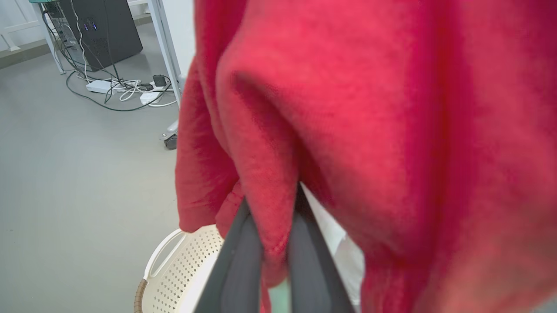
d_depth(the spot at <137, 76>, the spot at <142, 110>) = 15 in
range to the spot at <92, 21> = 51 in
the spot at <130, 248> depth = 22 in
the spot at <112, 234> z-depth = 23 in
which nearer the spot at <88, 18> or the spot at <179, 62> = The spot at <179, 62>
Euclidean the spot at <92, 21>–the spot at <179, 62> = 43 in
